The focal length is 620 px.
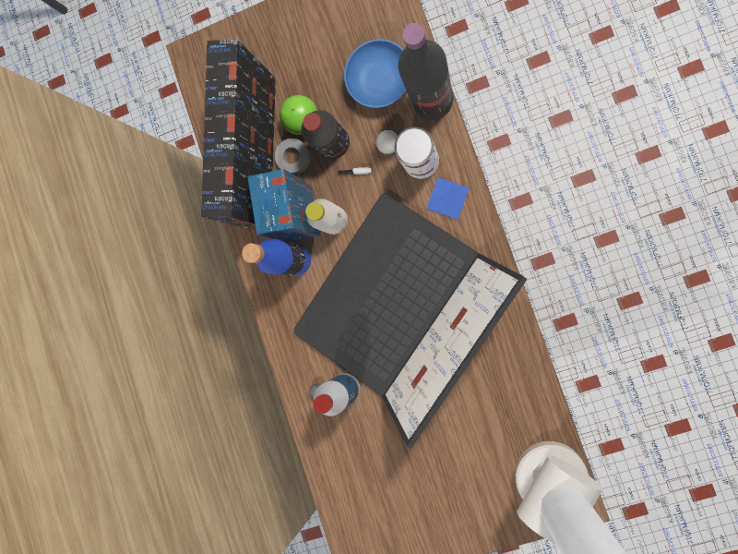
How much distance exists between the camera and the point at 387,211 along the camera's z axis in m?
1.149

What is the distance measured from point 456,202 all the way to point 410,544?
0.629 metres

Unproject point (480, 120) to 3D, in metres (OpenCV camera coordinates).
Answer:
(0.332, -0.466, 1.857)

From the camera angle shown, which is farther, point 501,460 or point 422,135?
point 501,460

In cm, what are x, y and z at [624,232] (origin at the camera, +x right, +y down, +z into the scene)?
(72.9, -12.7, 177.3)

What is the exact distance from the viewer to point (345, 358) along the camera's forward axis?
3.799 ft

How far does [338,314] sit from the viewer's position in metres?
1.163

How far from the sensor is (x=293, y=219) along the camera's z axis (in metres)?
1.034

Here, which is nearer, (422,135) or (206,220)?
(422,135)

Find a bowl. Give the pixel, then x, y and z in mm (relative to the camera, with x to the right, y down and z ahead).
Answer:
[374, 74], at (11, -380, 1168)

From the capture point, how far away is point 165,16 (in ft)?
6.751

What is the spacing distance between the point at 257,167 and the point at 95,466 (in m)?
0.579

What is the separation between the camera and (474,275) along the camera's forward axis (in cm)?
107.9

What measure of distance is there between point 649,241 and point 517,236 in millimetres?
363

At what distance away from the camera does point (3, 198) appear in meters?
1.041

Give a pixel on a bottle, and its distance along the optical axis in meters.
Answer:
(278,257), 1.028 meters

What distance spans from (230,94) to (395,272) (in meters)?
0.420

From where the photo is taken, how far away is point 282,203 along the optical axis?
1026 mm

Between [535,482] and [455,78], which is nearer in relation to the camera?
[535,482]
